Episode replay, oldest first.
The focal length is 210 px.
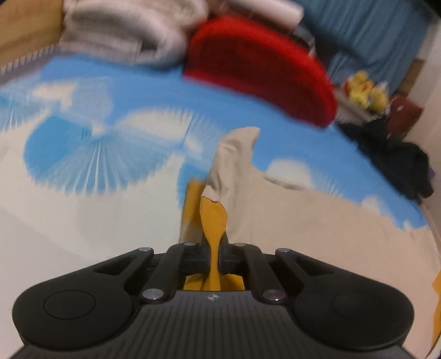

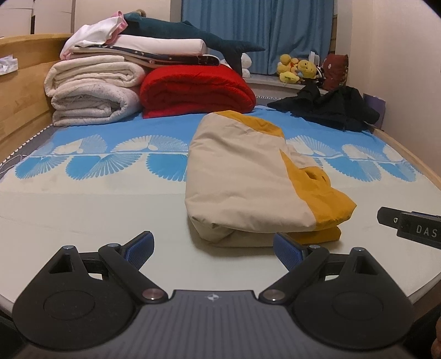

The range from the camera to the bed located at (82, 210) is 16.1 inches.
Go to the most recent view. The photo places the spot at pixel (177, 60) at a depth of 35.7 inches.
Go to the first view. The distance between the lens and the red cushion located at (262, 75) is 22.9 inches.
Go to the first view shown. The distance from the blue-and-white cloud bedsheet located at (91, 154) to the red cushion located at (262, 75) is 21.8 inches.
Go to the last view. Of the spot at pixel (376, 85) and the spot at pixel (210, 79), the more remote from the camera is the spot at pixel (376, 85).
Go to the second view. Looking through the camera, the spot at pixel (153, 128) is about 33.0 inches away.
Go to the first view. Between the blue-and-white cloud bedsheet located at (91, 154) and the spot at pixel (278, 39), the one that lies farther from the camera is the spot at pixel (278, 39).
